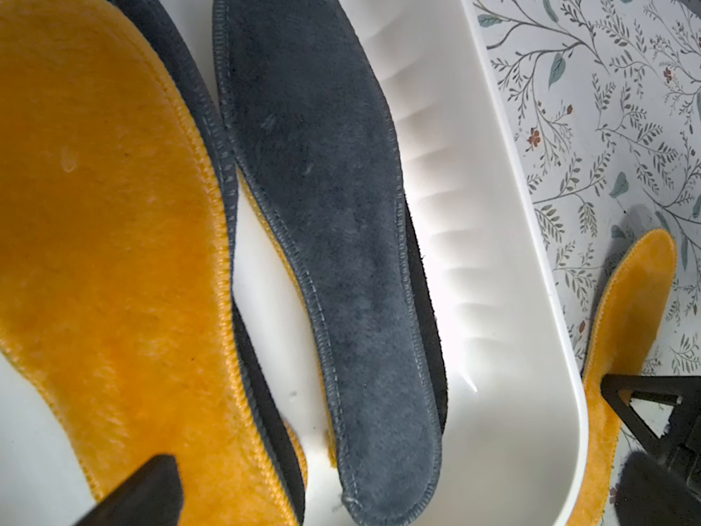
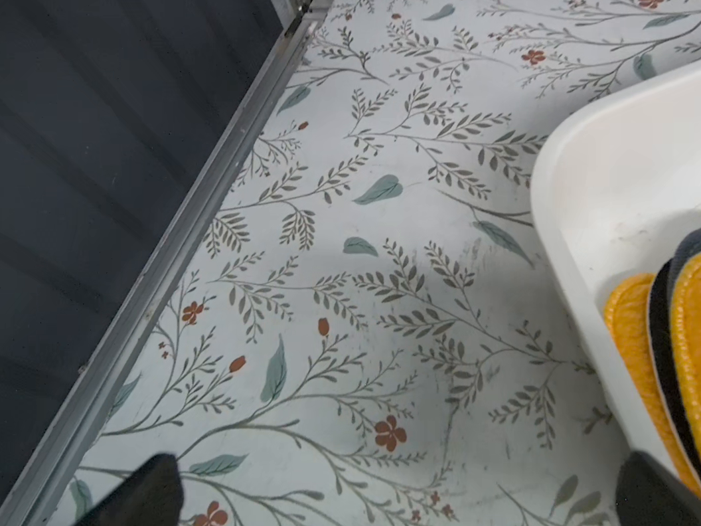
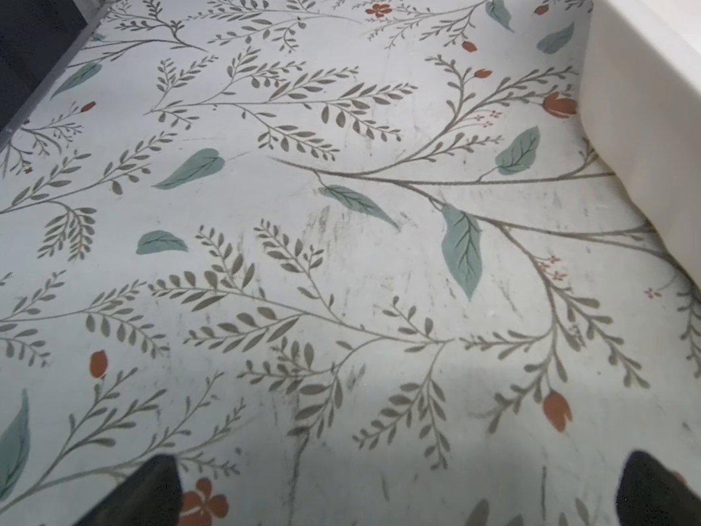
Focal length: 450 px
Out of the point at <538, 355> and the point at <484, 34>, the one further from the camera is the point at <484, 34>.
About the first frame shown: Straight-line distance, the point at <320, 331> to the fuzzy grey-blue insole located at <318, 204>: five centimetres.
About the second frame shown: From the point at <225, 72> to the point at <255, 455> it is thirty-two centimetres.
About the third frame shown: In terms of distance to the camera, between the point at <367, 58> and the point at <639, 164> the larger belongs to the point at <367, 58>.
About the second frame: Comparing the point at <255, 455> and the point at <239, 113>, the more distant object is the point at <239, 113>.
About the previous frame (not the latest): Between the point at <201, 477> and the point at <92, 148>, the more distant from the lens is the point at <92, 148>.
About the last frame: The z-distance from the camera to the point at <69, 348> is eighteen centimetres.
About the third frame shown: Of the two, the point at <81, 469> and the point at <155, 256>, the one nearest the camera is the point at <81, 469>.
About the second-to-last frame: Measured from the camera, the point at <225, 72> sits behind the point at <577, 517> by twenty-four centimetres.
